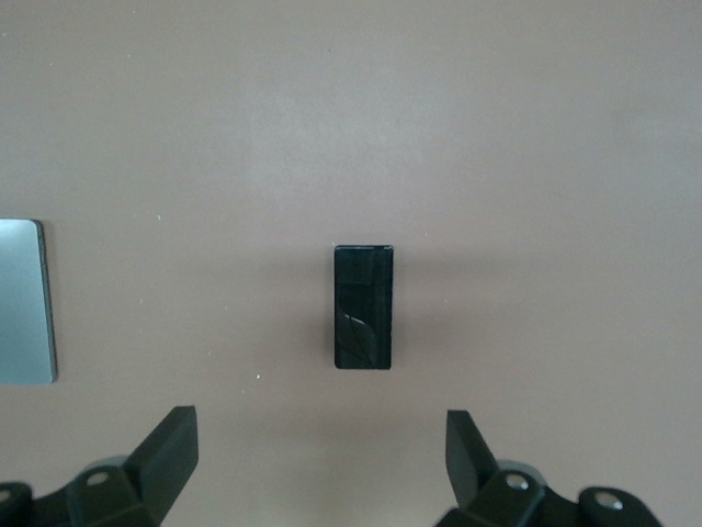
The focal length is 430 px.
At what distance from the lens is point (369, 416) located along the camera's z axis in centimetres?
55.6

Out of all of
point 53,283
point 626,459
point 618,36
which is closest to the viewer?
point 618,36

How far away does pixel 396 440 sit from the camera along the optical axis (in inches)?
22.10

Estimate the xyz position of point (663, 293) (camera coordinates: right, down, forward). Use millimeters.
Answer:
(387, 36, 526)

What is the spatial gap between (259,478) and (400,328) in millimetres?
282

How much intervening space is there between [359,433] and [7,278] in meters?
0.482

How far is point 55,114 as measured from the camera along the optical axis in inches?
19.37

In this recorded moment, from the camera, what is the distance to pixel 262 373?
1.793 ft

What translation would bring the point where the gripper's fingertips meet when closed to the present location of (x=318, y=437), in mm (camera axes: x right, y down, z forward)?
(-36, 168, 397)

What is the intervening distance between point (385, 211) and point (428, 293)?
0.115 metres

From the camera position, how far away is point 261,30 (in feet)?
1.560

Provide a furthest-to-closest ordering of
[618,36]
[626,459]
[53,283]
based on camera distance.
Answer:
[626,459], [53,283], [618,36]

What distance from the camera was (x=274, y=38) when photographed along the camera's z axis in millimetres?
477

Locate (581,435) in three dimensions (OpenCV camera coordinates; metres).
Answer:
(0.303, 0.226, 0.558)

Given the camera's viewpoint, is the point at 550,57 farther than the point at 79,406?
No

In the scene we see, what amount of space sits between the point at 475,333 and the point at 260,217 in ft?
0.994

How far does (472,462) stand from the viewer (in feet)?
0.376

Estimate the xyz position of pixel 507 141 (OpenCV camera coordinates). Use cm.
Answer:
(18.0, -14.5, 49.5)

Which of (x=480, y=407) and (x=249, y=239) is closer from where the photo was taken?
(x=249, y=239)

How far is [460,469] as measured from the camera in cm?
12.9

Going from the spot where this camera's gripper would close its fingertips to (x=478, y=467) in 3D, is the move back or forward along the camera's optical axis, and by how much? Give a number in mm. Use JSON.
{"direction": "back", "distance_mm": 50}

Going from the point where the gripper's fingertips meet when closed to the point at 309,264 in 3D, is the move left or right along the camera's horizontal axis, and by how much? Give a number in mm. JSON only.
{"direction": "left", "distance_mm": 43}

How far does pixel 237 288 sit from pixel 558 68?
458 millimetres

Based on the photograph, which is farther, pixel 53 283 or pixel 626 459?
pixel 626 459

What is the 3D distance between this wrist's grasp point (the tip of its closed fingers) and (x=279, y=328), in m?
0.383

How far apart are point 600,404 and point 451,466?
52.0 centimetres

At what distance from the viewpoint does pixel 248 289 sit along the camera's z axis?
52.8 cm
